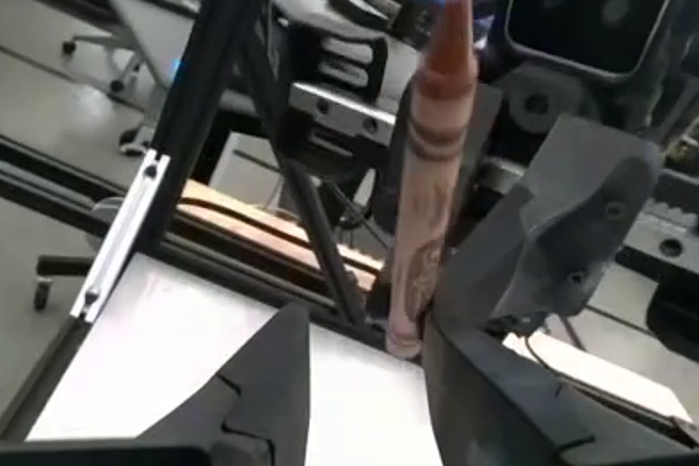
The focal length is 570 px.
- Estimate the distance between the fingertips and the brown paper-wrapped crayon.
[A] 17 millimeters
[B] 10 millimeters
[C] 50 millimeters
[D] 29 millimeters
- [C]
